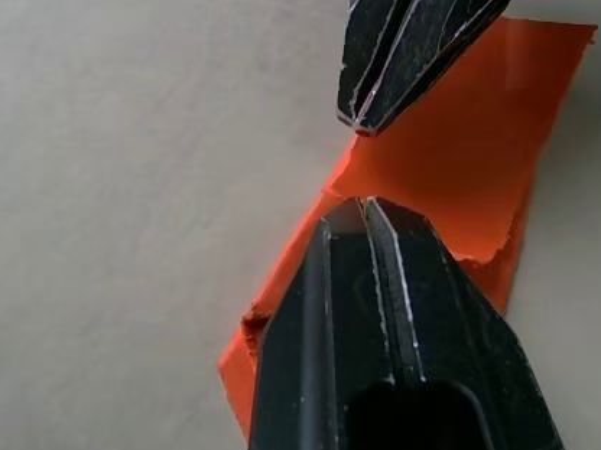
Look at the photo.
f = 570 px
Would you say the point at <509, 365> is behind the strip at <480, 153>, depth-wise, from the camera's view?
No

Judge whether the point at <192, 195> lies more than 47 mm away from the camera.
Yes

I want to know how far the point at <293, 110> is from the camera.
Approx. 11.9 cm

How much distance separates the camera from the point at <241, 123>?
Approx. 11.6 cm

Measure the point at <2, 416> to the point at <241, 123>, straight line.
Approx. 6.5 cm

